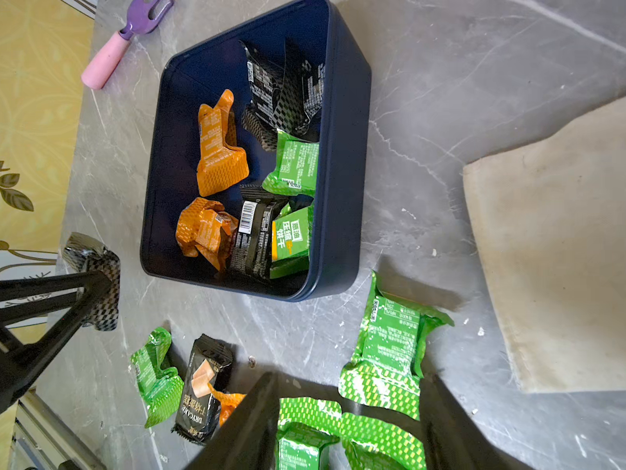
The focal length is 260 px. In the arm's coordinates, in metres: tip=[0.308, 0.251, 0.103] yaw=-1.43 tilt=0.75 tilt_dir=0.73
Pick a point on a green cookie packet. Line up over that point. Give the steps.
Green cookie packet: at (382, 374)
Spot straight below the gripper: (404, 340)
Offset right in the picture ≈ -0.017 m
Offset up in the picture ≈ -0.024 m
Picture right, in the arm's axes = (cos(yaw), sin(yaw)) = (cos(-1.43), sin(-1.43)) = (0.140, -0.990)
Picture up, in the arm's axes = (-sin(yaw), cos(yaw)) = (0.990, 0.140)
Move = offset right × picture right + offset up × picture up = -0.017 × (0.140, -0.990) + (-0.024) × (0.990, 0.140) = (-0.026, 0.013) m
New position = tip + move = (0.308, 0.251) + (-0.026, 0.013) = (0.282, 0.264) m
Length of the move = √((-0.026)² + 0.013²) = 0.029 m
Already lined up (within 0.02 m)? 0.029 ≥ 0.02, so no
